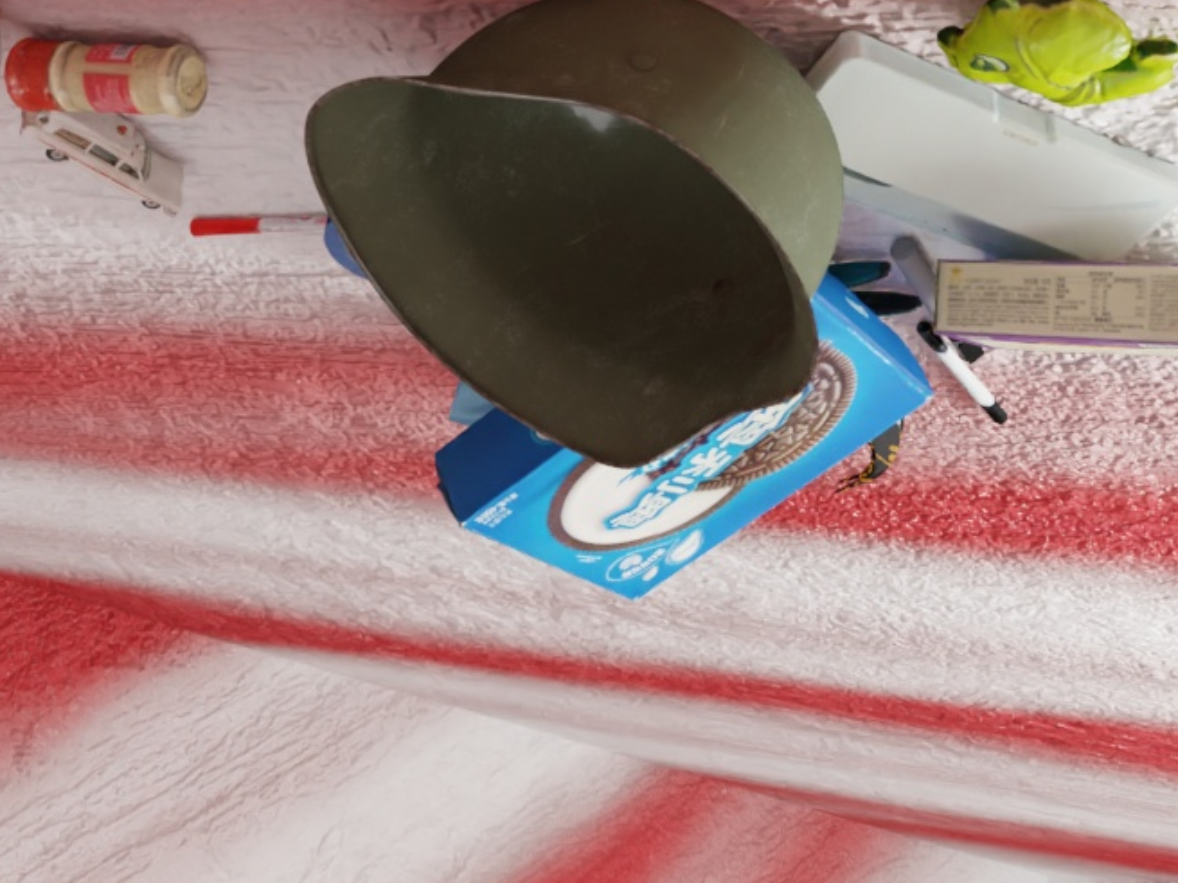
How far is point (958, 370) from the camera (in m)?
1.073
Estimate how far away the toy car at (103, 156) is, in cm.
100.3
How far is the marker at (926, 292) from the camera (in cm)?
97.9
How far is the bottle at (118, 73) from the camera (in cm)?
91.2
